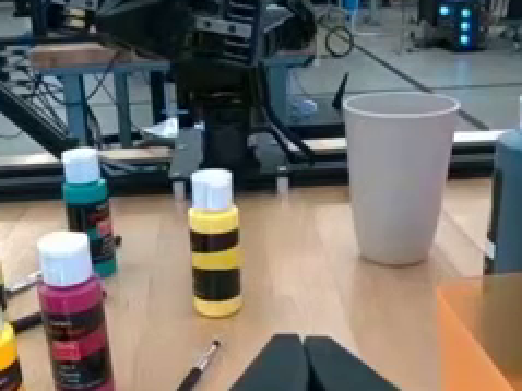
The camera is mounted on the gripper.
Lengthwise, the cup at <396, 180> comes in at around 13.9 cm.
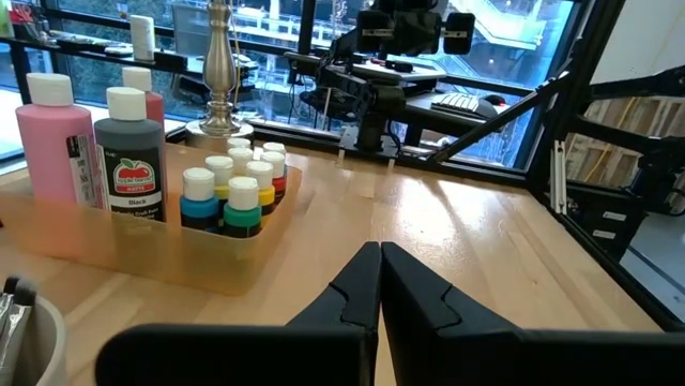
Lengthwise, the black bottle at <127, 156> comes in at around 10.8 cm.
